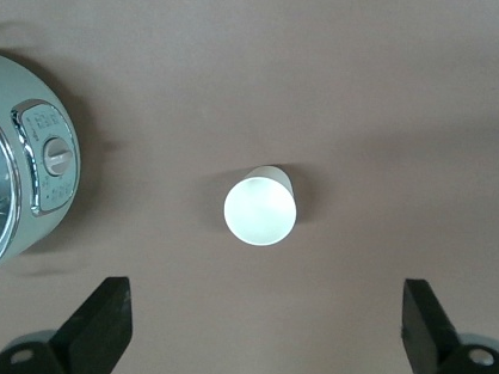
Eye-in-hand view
Lining my fingers up with the white IKEA cup at column 259, row 207 takes a sideways move of three centimetres to the left.
The fingertips would come level with the white IKEA cup at column 259, row 207 after a forward move of thirty-one centimetres.
